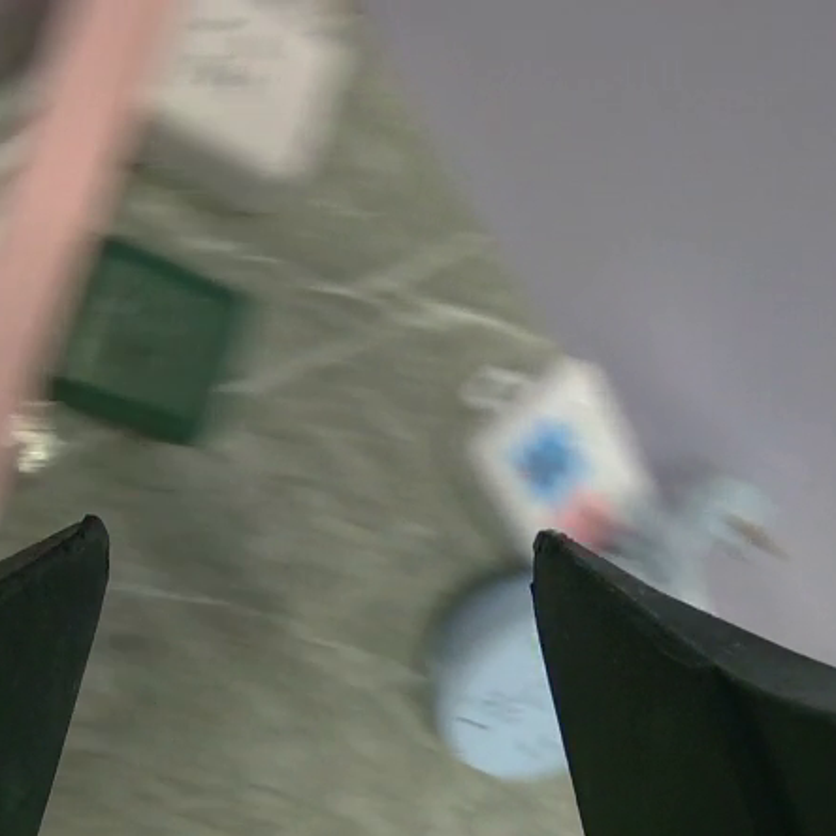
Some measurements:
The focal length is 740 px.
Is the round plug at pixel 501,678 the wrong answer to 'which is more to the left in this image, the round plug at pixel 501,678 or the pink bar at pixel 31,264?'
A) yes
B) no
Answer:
A) yes
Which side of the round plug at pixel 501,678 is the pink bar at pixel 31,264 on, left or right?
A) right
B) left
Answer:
B) left
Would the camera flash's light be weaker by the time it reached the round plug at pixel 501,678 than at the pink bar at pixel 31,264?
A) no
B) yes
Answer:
B) yes
